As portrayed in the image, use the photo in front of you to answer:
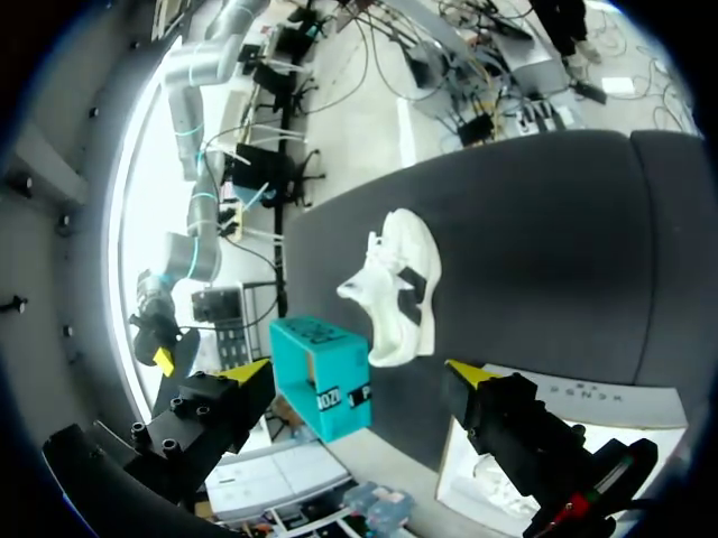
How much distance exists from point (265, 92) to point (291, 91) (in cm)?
71.4

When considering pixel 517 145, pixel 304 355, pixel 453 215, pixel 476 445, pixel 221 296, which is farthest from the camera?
pixel 221 296

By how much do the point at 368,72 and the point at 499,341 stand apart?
241.2cm

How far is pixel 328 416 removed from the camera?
1.701 ft

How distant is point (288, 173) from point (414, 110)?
138.7 cm

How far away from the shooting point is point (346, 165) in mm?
1965

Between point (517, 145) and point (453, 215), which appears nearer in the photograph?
point (517, 145)

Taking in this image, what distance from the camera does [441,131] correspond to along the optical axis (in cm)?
105.4

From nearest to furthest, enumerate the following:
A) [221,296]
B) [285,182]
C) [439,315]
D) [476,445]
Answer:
[476,445], [439,315], [285,182], [221,296]

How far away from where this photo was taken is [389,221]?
437mm

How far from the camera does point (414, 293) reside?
398 millimetres

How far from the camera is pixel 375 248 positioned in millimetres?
413

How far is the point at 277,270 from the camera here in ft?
10.69

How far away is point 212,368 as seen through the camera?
2.45m

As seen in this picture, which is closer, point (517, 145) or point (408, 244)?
point (517, 145)

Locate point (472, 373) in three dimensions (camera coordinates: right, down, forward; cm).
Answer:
(4.6, 4.0, 8.3)

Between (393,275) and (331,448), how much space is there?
3.35m

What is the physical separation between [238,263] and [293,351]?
2520 mm

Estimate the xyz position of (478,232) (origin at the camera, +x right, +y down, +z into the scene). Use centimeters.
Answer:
(19.0, -7.0, 34.7)

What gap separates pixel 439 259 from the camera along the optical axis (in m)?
0.41

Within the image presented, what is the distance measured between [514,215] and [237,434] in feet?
1.28

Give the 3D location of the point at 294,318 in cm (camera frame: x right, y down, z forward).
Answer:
(-24.3, 15.7, 83.3)

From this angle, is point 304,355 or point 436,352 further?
point 304,355
